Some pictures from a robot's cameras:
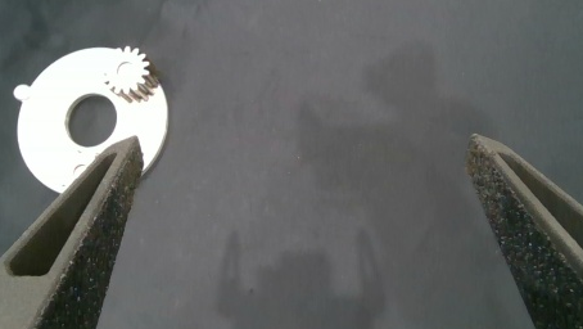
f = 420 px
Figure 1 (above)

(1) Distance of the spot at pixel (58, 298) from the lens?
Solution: 72 mm
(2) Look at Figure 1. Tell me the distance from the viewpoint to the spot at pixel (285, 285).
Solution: 340 mm
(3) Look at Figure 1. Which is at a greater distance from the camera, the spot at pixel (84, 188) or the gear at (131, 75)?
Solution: The gear at (131, 75)
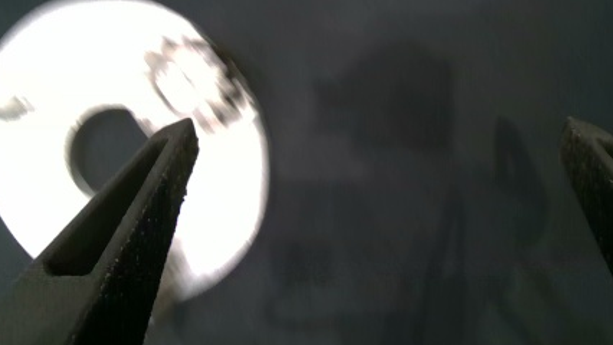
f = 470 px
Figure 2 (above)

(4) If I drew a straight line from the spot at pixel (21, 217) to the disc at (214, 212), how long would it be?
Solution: 99 mm
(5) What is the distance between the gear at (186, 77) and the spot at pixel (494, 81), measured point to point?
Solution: 130 mm
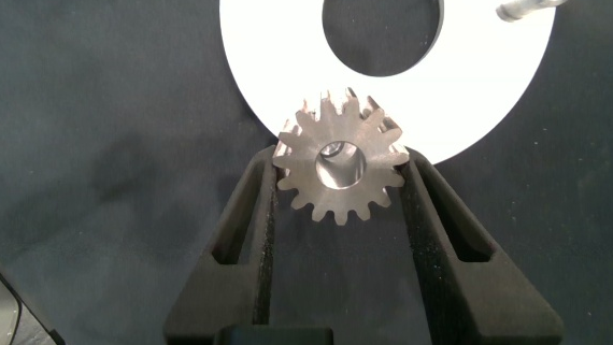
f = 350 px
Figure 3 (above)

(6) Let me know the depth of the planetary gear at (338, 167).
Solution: 115 mm
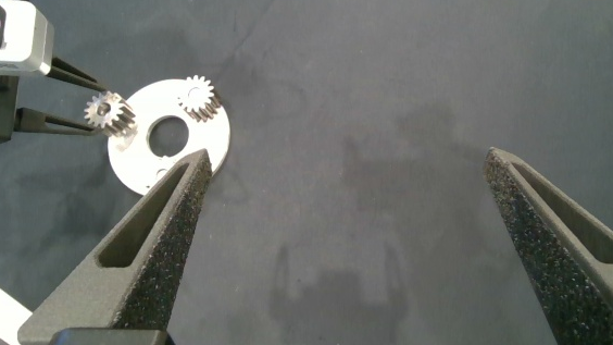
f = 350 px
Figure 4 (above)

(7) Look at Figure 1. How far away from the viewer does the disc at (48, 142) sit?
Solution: 361 mm
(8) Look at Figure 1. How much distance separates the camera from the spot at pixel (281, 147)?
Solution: 362 mm
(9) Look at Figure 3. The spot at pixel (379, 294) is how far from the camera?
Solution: 184 mm
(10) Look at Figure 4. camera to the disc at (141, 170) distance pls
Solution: 390 mm
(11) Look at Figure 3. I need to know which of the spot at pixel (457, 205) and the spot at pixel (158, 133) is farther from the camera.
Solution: The spot at pixel (158, 133)
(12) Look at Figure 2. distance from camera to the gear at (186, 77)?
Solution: 202 mm
